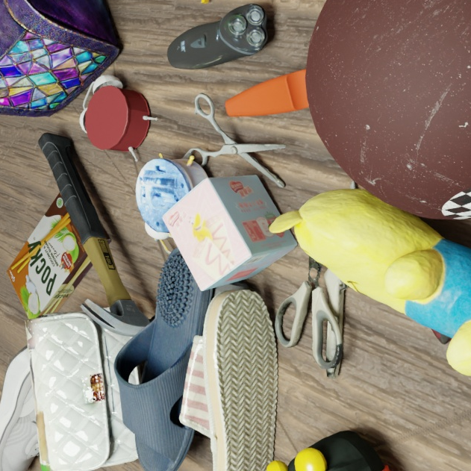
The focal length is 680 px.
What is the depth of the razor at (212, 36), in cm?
77.8
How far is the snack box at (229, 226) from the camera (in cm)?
73.0
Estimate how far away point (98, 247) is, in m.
0.885
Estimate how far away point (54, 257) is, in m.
0.975
